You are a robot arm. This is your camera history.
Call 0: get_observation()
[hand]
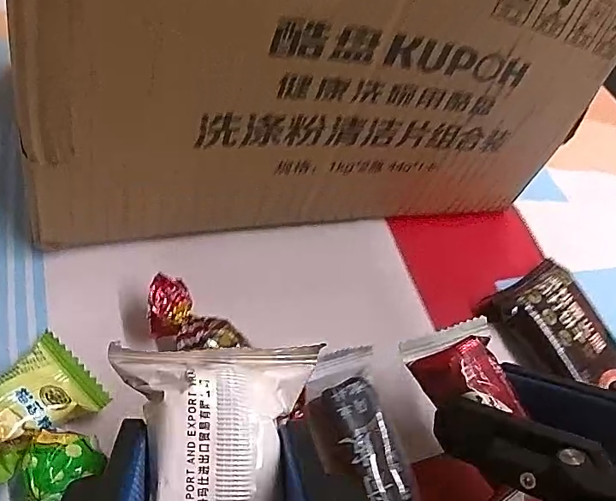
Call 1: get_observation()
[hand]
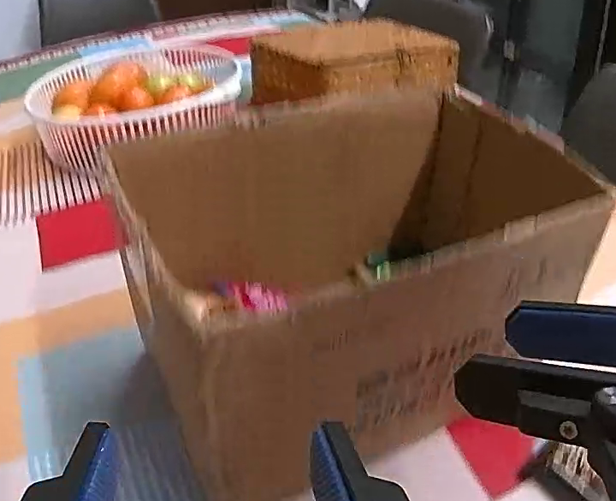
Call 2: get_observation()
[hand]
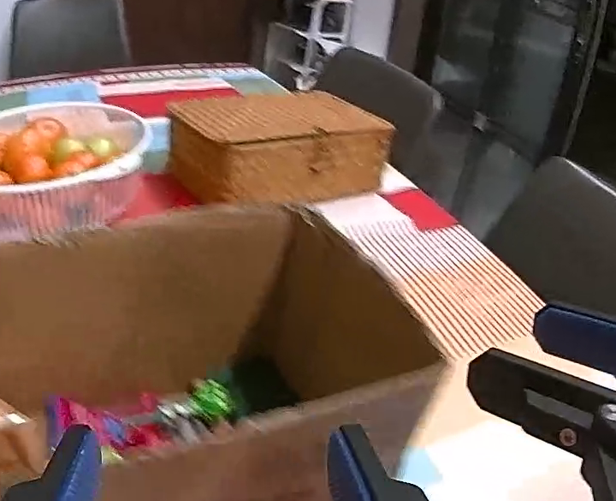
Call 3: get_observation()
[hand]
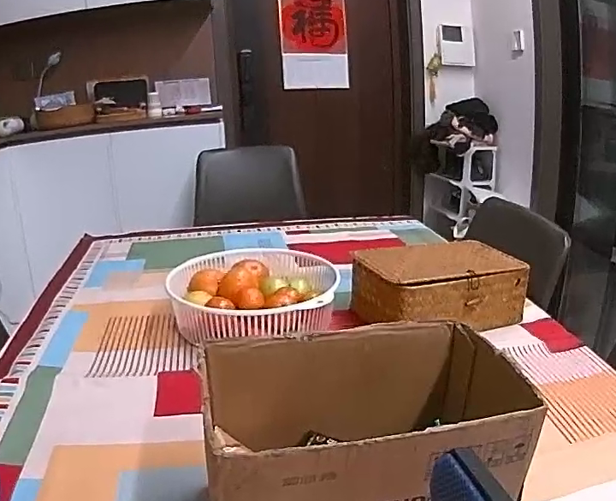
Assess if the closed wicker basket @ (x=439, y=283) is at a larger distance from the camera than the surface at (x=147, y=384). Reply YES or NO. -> YES
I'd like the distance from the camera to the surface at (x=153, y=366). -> 65.5 cm
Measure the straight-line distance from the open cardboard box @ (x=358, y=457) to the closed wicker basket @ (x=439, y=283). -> 44.4 cm
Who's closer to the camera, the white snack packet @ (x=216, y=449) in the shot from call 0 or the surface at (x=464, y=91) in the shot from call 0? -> the white snack packet @ (x=216, y=449) in the shot from call 0
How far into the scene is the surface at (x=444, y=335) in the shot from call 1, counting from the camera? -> 21.9 cm
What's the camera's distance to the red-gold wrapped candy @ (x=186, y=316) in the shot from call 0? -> 15.9 cm
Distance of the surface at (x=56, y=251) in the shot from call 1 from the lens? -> 41.6 cm
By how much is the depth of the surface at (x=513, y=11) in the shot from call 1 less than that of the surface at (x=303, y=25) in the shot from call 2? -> 52.2 cm
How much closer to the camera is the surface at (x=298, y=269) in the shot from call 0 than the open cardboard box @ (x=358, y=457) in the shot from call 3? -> 9.1 cm
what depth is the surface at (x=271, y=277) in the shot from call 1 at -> 35.0 cm
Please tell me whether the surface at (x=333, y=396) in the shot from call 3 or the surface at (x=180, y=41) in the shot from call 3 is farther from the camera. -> the surface at (x=180, y=41) in the shot from call 3
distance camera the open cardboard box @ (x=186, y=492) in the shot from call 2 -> 17.6 cm
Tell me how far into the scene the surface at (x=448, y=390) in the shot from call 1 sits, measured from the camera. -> 26.0 cm
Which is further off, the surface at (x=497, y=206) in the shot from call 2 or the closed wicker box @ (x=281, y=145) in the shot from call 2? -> the surface at (x=497, y=206) in the shot from call 2
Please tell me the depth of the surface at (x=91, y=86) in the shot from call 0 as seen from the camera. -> 12.3 cm
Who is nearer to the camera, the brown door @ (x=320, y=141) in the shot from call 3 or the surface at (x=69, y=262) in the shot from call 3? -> the surface at (x=69, y=262) in the shot from call 3
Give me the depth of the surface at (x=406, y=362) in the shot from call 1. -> 21.8 cm
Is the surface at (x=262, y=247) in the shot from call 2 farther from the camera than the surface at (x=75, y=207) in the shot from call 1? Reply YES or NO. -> NO
